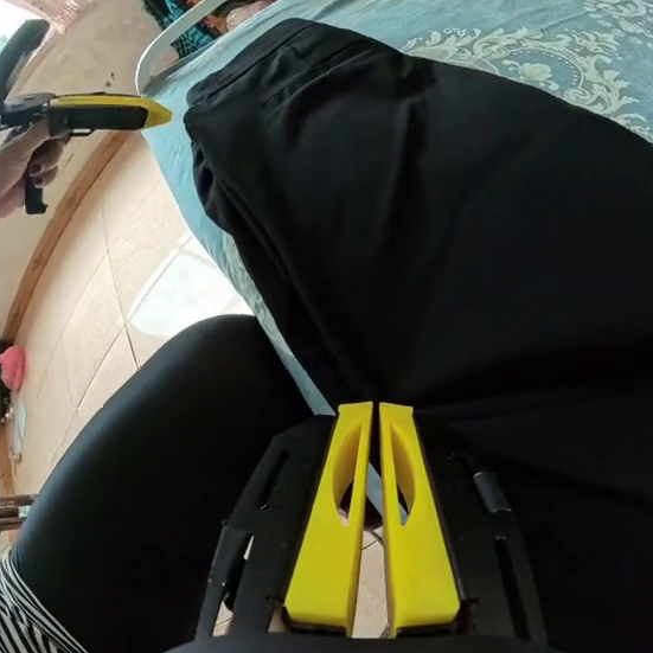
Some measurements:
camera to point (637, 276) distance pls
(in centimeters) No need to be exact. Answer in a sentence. In camera coordinates, point (637, 276) has a depth of 14 cm.
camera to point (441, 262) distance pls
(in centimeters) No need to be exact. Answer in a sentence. In camera coordinates, point (441, 262) has a depth of 19 cm.
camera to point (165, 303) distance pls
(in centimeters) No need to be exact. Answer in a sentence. In camera coordinates, point (165, 303) has a depth of 120 cm.
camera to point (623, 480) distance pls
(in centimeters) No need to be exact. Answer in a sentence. In camera coordinates, point (623, 480) has a depth of 11 cm.
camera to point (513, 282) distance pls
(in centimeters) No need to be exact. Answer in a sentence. In camera coordinates, point (513, 282) has a depth of 17 cm.
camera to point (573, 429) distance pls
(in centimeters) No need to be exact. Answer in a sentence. In camera coordinates, point (573, 429) has a depth of 13 cm.
